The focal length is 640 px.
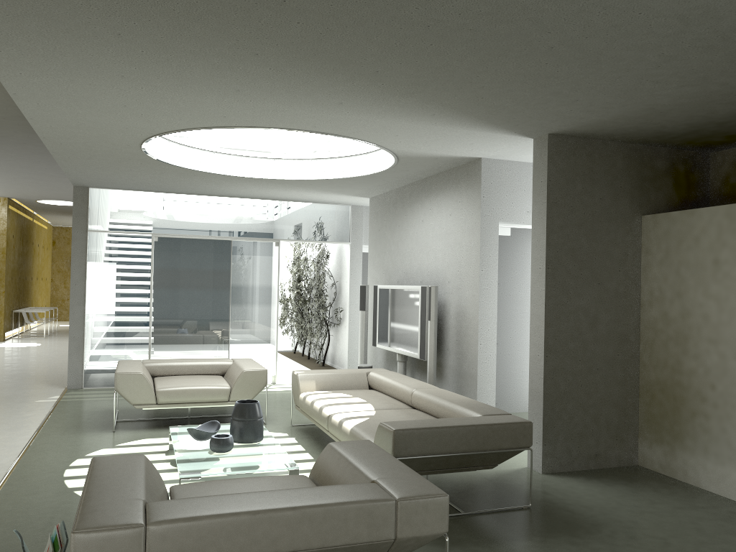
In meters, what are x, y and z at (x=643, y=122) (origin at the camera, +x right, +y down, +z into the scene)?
(2.03, -1.13, 4.68)

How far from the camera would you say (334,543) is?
2.54 m

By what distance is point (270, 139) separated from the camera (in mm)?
6689

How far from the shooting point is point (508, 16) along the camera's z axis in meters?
2.92

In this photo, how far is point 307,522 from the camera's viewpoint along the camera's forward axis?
8.20 feet

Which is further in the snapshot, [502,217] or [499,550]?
[502,217]

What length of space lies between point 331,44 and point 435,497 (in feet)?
7.45

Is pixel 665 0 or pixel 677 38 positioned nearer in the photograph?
pixel 665 0

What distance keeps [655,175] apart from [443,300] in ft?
7.81

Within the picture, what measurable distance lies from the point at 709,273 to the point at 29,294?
700 inches

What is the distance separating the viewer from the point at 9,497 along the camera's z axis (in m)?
4.21

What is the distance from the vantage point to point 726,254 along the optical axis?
4.60 meters

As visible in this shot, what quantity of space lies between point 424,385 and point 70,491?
113 inches

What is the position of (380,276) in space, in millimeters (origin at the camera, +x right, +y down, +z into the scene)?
(168, 5, 8529)

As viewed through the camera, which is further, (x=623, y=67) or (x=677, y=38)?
(x=623, y=67)

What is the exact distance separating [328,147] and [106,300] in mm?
3888

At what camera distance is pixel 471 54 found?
3411 millimetres

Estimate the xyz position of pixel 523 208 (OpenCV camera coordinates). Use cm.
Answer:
(152, -66, 621)

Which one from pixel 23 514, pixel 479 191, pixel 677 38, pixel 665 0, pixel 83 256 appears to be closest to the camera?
pixel 665 0

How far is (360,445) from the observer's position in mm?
3498

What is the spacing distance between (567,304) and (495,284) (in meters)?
1.06

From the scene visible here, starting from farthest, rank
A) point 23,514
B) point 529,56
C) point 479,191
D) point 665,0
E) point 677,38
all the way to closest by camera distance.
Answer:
point 479,191, point 23,514, point 529,56, point 677,38, point 665,0

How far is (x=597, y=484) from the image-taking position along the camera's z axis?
4802 millimetres
